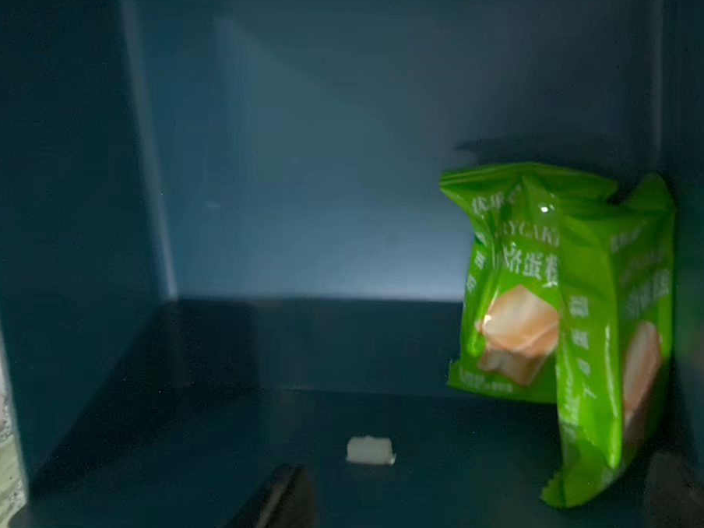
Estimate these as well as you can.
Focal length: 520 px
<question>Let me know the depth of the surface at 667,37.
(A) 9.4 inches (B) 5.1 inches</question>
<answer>B</answer>
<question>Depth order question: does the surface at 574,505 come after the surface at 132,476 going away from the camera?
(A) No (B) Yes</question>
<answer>A</answer>
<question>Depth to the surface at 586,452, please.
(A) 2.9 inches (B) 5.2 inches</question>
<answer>B</answer>
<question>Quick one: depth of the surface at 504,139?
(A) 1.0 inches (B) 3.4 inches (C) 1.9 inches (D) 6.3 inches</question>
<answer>D</answer>
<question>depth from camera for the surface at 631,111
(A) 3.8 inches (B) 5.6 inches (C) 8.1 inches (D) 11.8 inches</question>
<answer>B</answer>
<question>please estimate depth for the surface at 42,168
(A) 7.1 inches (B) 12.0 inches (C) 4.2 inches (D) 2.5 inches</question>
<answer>A</answer>
